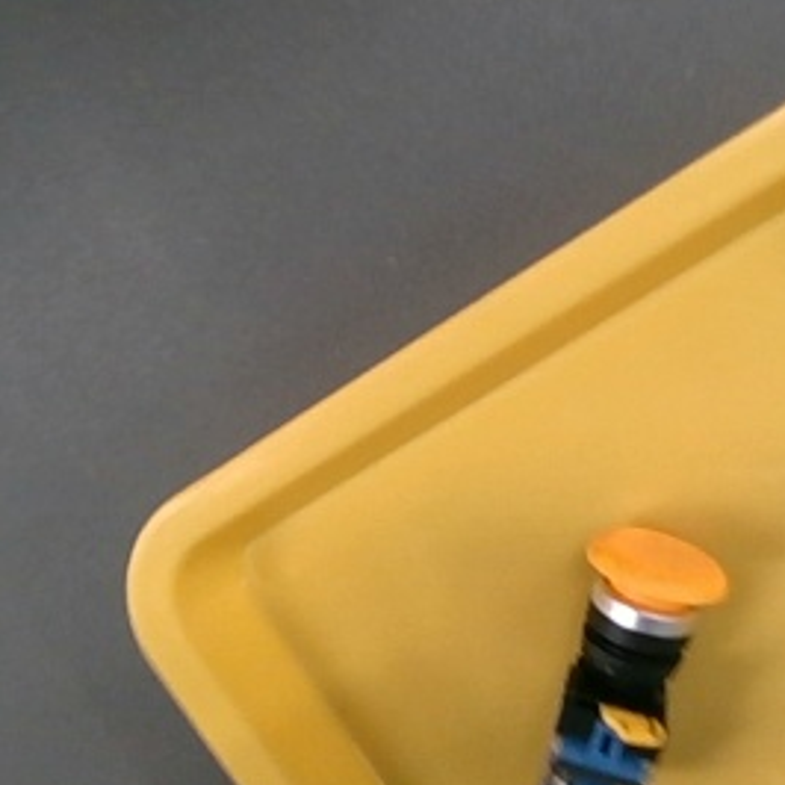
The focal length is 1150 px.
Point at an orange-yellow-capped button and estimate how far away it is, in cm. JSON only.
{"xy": [656, 571], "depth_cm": 30.3}
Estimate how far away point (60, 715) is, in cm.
38.4
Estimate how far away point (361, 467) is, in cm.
33.7
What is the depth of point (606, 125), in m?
0.307
